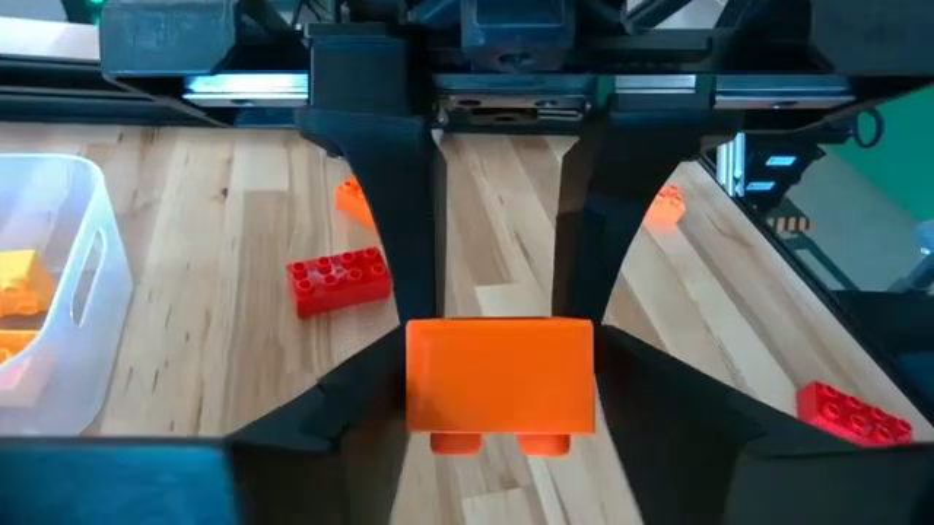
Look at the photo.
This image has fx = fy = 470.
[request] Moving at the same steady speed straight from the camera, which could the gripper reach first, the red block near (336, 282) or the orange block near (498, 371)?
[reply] The orange block.
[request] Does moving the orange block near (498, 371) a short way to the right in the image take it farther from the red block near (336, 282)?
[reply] Yes.
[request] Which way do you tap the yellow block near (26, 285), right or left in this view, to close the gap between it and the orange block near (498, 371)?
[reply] Right.
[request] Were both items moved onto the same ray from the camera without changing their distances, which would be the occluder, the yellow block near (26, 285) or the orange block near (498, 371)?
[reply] The orange block.
